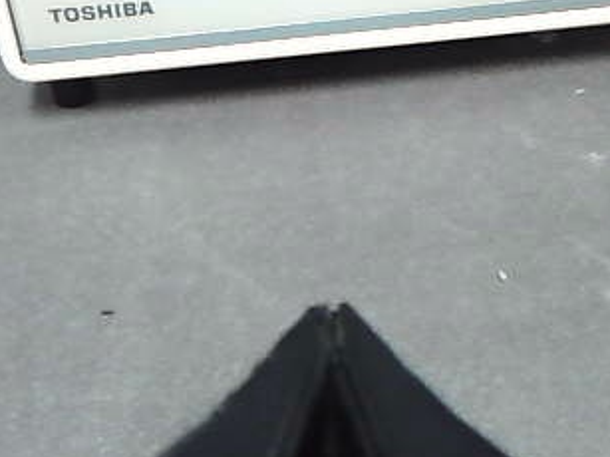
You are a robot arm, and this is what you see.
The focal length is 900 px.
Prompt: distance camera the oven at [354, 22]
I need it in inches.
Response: roughly 15 in

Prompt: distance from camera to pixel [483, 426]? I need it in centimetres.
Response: roughly 26 cm

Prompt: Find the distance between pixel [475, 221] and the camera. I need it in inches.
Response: roughly 13 in

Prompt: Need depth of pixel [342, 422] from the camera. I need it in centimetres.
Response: roughly 11 cm

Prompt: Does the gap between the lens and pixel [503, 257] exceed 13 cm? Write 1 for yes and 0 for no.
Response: 1

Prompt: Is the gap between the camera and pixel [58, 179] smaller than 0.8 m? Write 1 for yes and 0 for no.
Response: 1

